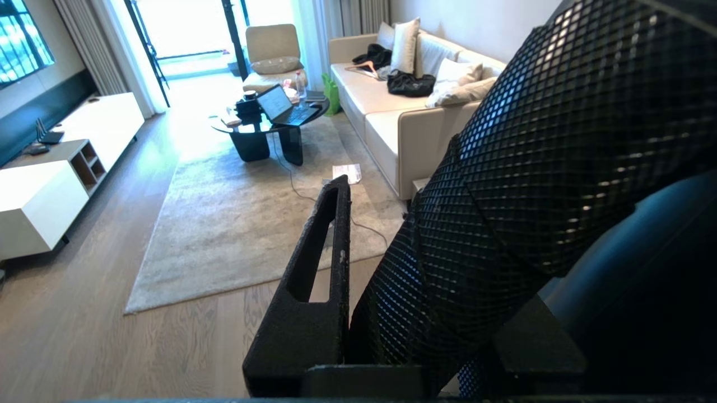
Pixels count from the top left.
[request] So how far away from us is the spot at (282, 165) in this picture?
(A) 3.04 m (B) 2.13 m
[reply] A
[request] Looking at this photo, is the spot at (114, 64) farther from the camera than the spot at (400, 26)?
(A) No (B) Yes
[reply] B
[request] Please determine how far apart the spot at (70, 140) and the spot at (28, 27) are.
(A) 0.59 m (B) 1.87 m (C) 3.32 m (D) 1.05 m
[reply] D
